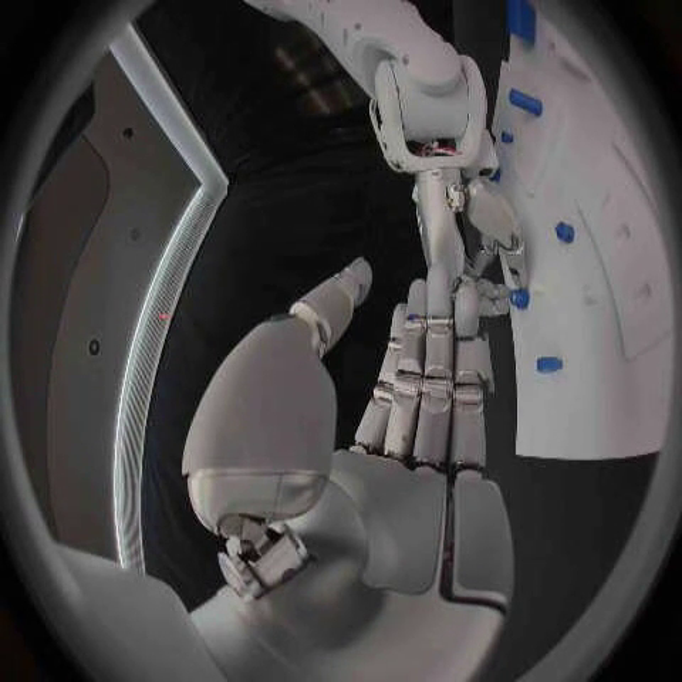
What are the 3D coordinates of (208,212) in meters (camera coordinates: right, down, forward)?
(-1.093, -0.829, 1.185)

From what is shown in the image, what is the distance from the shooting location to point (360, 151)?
3.282 ft

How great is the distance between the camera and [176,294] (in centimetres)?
102.2

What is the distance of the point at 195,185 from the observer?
101.5 centimetres

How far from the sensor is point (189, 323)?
3.086 ft

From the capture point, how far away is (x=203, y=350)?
848 mm

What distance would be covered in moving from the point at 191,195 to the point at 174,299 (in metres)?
0.638

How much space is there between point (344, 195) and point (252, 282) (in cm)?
59.2

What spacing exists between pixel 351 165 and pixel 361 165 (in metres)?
0.063

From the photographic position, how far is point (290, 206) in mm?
988

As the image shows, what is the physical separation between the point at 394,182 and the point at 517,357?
0.938m

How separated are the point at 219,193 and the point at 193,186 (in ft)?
0.866

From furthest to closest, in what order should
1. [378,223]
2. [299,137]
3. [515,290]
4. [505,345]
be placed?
[299,137] → [378,223] → [505,345] → [515,290]

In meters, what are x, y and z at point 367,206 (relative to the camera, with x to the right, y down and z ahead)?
(0.106, -0.518, 0.839)

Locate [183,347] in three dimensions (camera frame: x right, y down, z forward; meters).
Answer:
(-0.940, 0.026, 0.898)

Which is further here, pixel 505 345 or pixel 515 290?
pixel 505 345

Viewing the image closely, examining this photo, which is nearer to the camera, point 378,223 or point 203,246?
point 378,223

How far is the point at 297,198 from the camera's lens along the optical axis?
994 millimetres

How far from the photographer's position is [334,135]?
1014 millimetres

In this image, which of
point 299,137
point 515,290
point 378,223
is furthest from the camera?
point 299,137

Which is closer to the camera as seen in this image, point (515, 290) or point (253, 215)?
point (515, 290)

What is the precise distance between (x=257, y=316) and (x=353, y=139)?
1092 millimetres

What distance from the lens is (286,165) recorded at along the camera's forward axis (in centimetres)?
115.9
